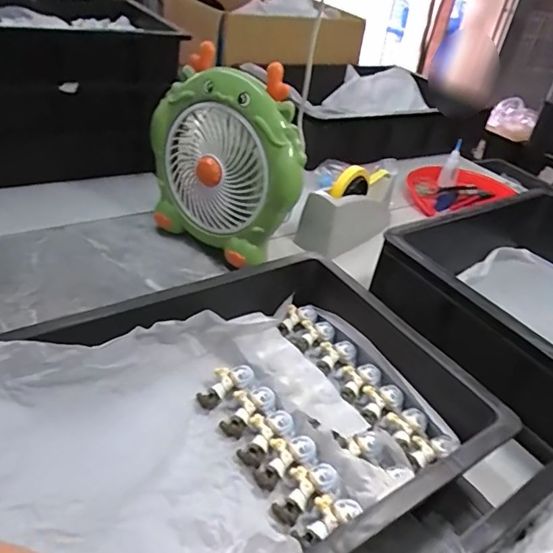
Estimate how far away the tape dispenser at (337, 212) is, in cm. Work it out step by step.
Opposite edges: (297, 245), (394, 176)
Physical size ≈ 21.2 cm
Size in pixels = √((394 − 297)² + (245 − 176)²) = 119 px
Focal length ≈ 470 px
Depth = focal length × physical size / size in pixels = 470 × 21.2 / 119 = 83.7 cm
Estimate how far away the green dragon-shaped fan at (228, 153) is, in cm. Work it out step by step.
Opposite edges: (210, 41), (210, 246)
Physical size ≈ 31.0 cm
Size in pixels = 246 − 41 = 205 px
Depth = focal length × physical size / size in pixels = 470 × 31.0 / 205 = 71.1 cm
